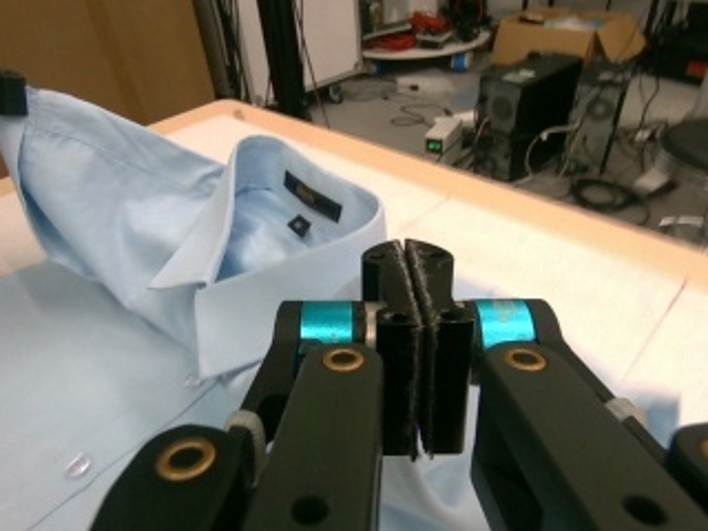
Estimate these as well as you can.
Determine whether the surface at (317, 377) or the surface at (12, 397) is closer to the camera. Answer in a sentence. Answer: The surface at (317, 377) and the surface at (12, 397) differ in depth, and the closer of them is the surface at (317, 377).
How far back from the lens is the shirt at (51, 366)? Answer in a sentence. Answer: The estimated depth of the shirt at (51, 366) from the camera is 321 mm.
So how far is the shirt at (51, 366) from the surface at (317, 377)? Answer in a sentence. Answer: The shirt at (51, 366) and the surface at (317, 377) are 326 mm apart.
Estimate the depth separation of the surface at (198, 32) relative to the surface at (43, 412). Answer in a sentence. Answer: The difference in camera distance, the surface at (198, 32) minus the surface at (43, 412), is 1625 mm.
